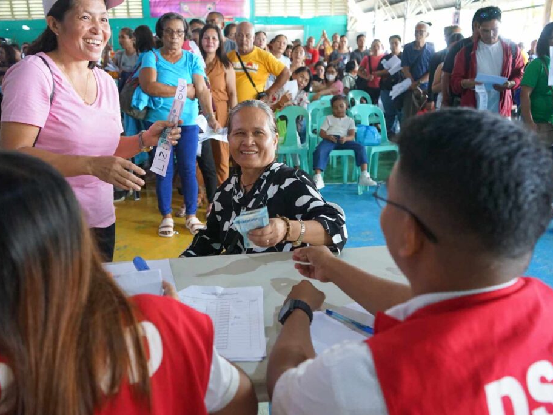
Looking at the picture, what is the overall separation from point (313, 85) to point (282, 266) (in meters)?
6.82

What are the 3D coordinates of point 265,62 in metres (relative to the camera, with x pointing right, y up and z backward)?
(-0.11, 1.44, -4.51)

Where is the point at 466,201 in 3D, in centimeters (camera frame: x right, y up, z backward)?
(26, 1, -63)

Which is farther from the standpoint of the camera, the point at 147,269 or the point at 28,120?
the point at 28,120

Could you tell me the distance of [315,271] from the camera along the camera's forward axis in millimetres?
1282

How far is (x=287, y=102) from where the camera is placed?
5.34m

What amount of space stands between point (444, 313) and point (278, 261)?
0.90 meters

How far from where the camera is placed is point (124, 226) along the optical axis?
4.05 meters

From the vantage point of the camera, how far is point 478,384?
2.00 ft

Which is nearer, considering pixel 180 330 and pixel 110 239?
pixel 180 330

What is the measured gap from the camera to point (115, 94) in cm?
196

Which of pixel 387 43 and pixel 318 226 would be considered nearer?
pixel 318 226

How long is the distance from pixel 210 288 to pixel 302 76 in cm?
550

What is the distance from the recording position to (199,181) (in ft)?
15.6

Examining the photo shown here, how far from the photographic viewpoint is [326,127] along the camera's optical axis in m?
5.44

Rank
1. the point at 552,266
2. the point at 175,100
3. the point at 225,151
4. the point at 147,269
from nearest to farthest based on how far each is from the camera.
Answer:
1. the point at 147,269
2. the point at 175,100
3. the point at 552,266
4. the point at 225,151

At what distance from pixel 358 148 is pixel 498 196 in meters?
4.72

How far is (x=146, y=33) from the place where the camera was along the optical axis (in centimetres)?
382

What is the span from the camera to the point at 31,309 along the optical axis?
2.02ft

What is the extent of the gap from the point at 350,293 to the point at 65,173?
1048mm

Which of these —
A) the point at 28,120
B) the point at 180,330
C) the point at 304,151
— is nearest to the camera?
the point at 180,330

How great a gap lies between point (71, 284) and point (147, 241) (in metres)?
3.13

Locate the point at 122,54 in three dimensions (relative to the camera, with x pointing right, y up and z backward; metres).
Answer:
(-2.23, 2.22, -6.54)
